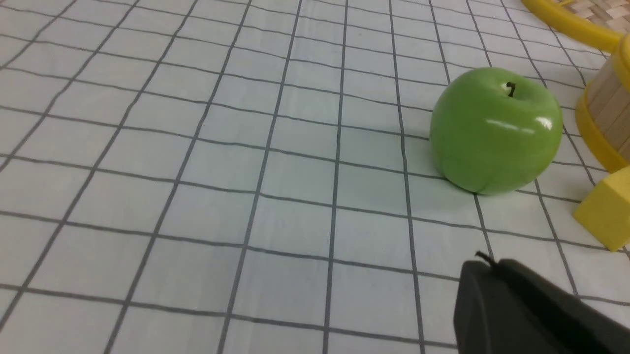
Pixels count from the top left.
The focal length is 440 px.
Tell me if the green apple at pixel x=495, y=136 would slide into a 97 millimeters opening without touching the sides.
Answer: Yes
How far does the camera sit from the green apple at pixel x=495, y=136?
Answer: Maybe 10 inches.
